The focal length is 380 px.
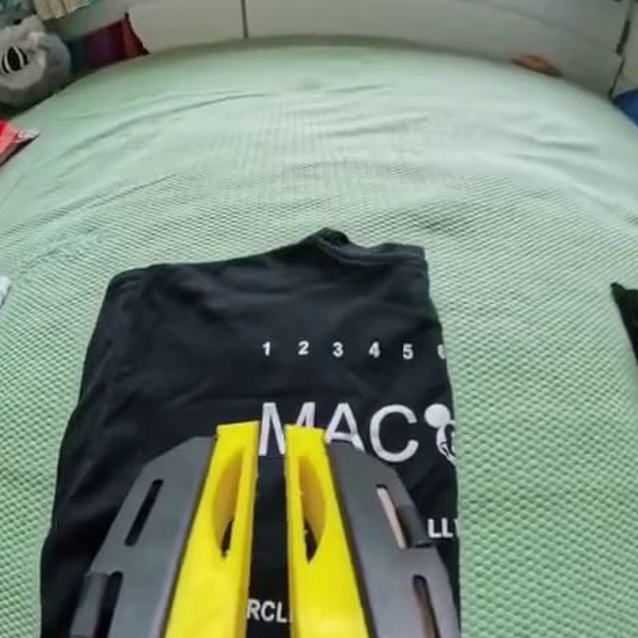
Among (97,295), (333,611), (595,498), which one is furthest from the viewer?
(97,295)

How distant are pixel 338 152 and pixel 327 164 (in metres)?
0.042

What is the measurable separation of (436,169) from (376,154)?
3.07 inches

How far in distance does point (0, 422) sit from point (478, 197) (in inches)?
21.17

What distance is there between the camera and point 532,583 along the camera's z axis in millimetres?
182

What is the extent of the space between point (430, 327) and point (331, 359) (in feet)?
0.258

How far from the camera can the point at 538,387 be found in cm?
27.1

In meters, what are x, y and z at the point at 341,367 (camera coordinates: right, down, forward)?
(0.016, 0.033, 0.266)

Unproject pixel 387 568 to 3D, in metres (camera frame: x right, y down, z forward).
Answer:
(0.015, 0.048, 0.064)

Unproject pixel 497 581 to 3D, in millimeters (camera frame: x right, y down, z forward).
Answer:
(119, 152, 184)

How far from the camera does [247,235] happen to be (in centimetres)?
37.6

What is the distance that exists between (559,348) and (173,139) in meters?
0.580

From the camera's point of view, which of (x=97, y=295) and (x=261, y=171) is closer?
(x=97, y=295)

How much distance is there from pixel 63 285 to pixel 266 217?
8.63 inches

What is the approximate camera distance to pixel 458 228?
1.287ft

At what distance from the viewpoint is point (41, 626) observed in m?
0.141

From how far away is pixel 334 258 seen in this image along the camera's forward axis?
0.329m

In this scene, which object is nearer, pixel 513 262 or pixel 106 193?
pixel 513 262

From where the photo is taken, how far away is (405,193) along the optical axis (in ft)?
1.400

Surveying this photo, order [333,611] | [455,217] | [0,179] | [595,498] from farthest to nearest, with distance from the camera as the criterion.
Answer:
1. [0,179]
2. [455,217]
3. [595,498]
4. [333,611]

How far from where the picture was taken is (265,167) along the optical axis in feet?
1.537

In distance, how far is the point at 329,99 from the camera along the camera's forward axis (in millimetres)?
667

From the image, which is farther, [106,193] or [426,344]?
[106,193]
